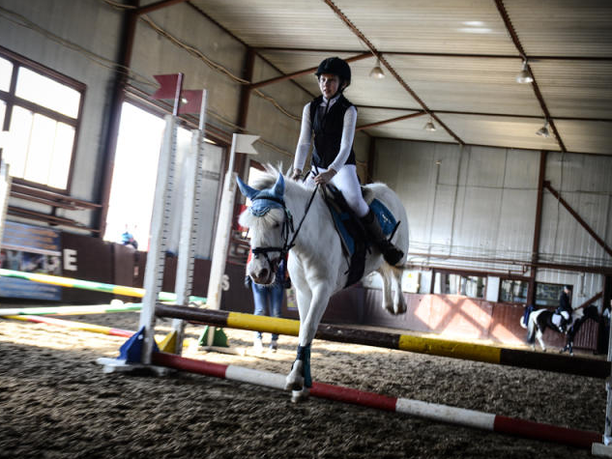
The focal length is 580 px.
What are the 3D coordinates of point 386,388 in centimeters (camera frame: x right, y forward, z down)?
(67, 491, 134)

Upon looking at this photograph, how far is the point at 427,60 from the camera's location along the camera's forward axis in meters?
14.5

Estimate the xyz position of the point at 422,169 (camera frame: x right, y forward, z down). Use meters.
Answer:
(4.51, 22.56, -2.31)

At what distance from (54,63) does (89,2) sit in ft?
4.49

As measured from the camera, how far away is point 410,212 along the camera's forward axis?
2271 centimetres

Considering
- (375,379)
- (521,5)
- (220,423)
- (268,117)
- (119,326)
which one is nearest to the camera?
(220,423)

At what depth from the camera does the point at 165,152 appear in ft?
14.6

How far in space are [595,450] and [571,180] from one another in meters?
19.8

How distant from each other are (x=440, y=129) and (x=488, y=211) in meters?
3.75

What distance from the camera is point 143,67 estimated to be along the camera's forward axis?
12.0m

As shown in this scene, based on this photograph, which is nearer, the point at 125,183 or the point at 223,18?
the point at 223,18

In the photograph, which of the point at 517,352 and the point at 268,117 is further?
the point at 268,117

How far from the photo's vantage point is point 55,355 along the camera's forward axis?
4.71m

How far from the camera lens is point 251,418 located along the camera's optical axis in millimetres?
3223

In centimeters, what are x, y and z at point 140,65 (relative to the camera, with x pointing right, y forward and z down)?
(-338, 1191, -336)

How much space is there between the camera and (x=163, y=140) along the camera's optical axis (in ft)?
14.6

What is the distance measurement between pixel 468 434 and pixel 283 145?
48.2ft

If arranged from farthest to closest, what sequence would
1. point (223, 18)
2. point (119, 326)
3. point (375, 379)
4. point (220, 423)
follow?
point (223, 18) > point (119, 326) > point (375, 379) > point (220, 423)

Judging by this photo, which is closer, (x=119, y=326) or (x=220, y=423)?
(x=220, y=423)

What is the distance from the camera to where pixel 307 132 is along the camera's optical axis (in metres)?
4.29

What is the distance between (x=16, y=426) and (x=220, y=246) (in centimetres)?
356

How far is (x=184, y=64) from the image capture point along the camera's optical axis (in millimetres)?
13119

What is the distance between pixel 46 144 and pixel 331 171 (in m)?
8.27
